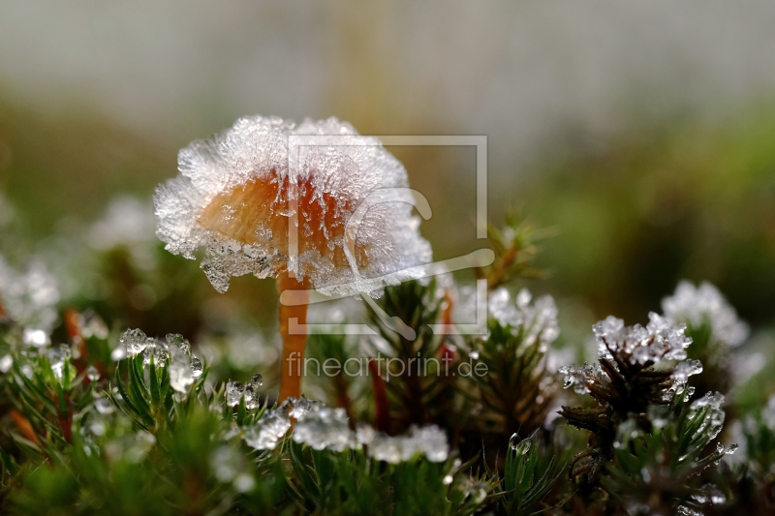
Q1. Which has more distance from the camera: the frosted mushroom at (292, 215) or point (333, 347)?
A1. point (333, 347)

Q2. Depth of the mushroom stem at (291, 339) from the viewer?
A2. 5.7 cm

Q3. Report the depth value at point (408, 250).
A3. 5.5 cm

Q4. What distance is point (263, 208) from the camera at?
A4. 5.1 cm

Q5. What's the distance from my viewpoint to point (529, 331)?
A5. 6.5 cm

